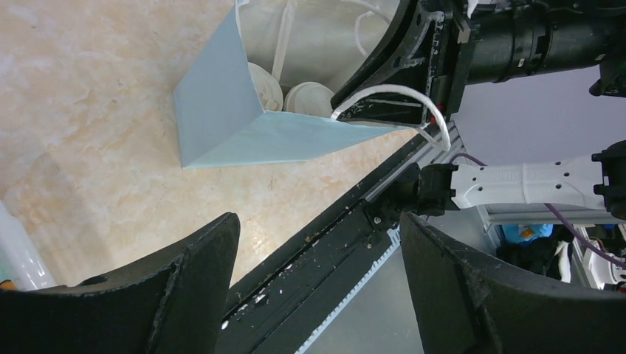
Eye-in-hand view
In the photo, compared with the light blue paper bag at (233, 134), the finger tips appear lower.
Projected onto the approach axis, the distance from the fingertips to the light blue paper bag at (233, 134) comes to 12.3 centimeters.
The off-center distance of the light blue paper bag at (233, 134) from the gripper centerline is 7.3 centimeters to the left.
